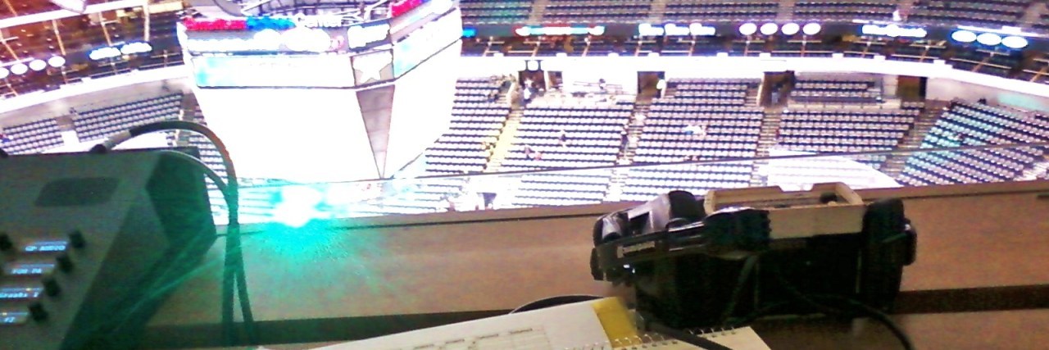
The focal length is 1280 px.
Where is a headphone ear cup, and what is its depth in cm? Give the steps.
Location: (883, 252)
Opposite edges: (878, 307), (887, 199)
Size in the image = √((887 - 878)² + (307 - 199)²) = 108 px
Physical size ≈ 8.0 cm
Distance from the camera = focal length × physical size / size in the image = 1280 × 8.0 / 108 = 94.8 cm
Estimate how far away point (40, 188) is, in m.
0.98
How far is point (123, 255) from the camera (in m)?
0.96
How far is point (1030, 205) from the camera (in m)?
1.02
